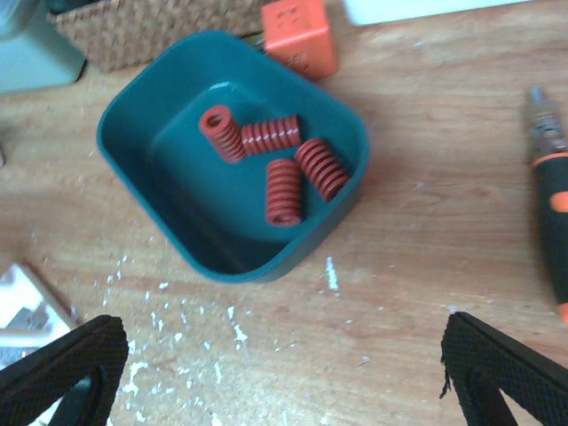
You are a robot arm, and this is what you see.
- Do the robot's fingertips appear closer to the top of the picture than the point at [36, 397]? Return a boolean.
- true
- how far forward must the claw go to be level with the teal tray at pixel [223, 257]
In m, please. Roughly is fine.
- 0.18 m
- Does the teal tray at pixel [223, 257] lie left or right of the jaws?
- left
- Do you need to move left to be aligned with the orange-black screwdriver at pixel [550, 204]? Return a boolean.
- false
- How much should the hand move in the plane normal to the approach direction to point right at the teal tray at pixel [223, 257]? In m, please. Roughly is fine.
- left 0.06 m and down 0.10 m
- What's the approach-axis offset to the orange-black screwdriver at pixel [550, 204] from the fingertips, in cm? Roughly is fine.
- 14 cm
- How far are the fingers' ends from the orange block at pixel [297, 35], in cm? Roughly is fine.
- 29 cm
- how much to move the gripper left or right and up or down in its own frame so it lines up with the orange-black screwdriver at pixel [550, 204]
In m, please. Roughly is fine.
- right 0.18 m and down 0.03 m
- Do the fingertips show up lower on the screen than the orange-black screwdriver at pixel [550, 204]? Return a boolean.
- true
